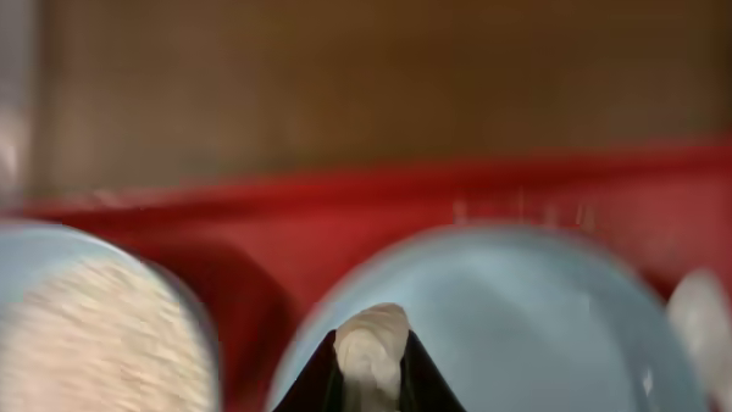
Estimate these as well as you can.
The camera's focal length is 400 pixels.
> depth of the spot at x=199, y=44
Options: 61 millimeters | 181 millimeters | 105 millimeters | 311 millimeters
181 millimeters
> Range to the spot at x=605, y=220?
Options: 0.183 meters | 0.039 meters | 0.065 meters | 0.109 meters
0.183 meters
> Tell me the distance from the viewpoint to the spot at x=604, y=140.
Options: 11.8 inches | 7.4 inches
7.4 inches
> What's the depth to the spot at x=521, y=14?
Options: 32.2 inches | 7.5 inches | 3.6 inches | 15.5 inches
7.5 inches
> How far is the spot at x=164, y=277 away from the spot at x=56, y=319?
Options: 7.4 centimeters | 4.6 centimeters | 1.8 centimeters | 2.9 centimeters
4.6 centimeters
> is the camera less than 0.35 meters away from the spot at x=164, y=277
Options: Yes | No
Yes
